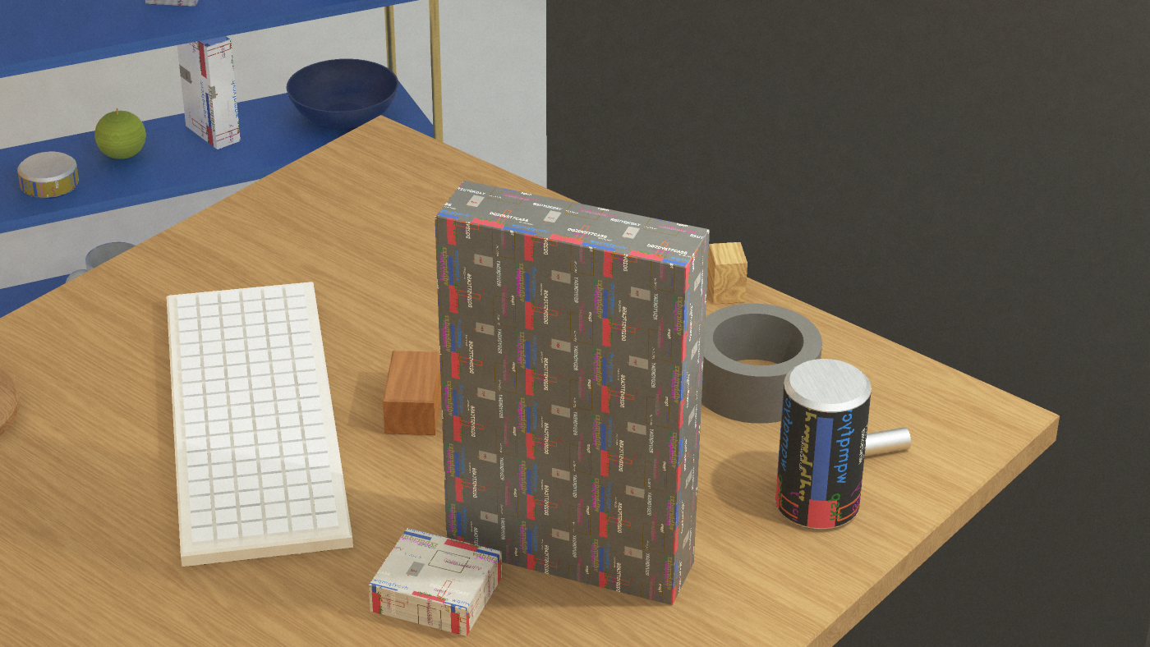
<question>Looking at this photo, what's the depth of the block @ column 412, row 393? Give it in feet.</question>
<answer>Around 5.9 feet</answer>
<question>How far does the camera sit from the box @ column 435, row 581? Give it in feet.</question>
<answer>Around 5.3 feet</answer>
<question>How far away from the viewer does the point at column 491, row 639 sit? Give it in feet.</question>
<answer>Around 5.3 feet</answer>
